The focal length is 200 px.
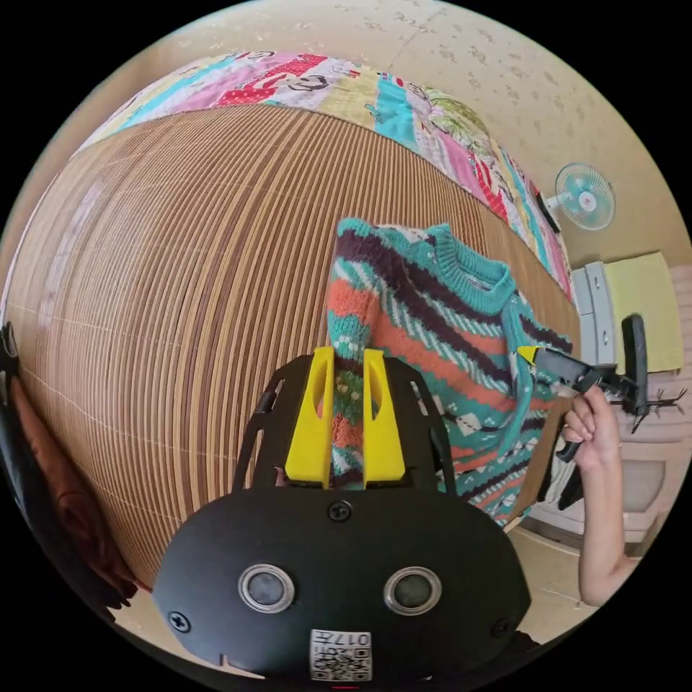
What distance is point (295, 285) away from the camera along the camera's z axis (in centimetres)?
19.9

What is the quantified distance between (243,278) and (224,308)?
0.035m

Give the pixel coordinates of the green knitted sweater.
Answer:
(432, 339)

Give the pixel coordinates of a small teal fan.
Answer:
(585, 196)

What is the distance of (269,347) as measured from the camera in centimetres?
18.8

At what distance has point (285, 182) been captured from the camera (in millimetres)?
197

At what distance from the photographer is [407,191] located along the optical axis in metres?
0.270

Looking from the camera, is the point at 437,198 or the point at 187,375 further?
the point at 437,198

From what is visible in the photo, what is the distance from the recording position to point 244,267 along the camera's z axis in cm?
18.1

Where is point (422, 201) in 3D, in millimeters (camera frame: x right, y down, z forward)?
(128, -261, 281)

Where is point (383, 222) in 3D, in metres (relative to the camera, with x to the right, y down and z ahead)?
(0.048, -0.179, 0.245)

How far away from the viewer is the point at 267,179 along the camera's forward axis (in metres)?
0.189

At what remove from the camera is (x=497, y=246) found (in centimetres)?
36.3

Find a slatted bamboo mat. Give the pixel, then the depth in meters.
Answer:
(180, 288), 0.156 meters

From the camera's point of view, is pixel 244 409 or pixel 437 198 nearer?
pixel 244 409

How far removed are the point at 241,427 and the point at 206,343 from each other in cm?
8.7

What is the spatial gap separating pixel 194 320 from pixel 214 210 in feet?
0.431

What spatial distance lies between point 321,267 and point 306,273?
0.019 metres

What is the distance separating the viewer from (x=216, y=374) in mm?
168
